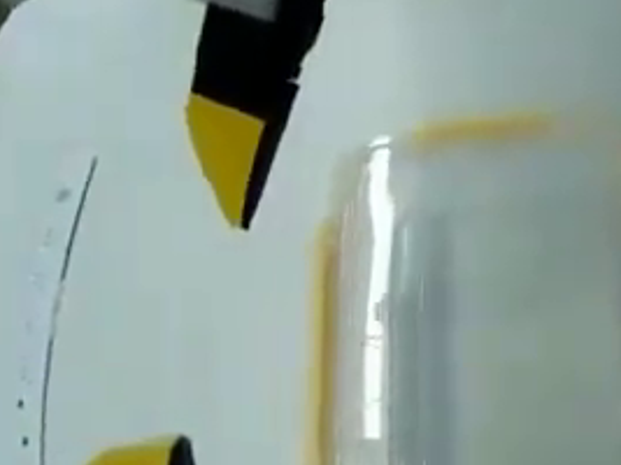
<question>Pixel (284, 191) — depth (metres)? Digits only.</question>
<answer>0.332</answer>
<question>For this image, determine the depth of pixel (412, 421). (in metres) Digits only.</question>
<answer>0.240</answer>
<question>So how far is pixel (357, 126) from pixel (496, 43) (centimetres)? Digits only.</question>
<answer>11.5</answer>
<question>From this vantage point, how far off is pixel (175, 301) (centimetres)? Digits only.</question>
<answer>33.9</answer>
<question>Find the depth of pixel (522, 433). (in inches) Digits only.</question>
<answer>8.4</answer>
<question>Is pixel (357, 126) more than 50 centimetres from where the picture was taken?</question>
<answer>no</answer>
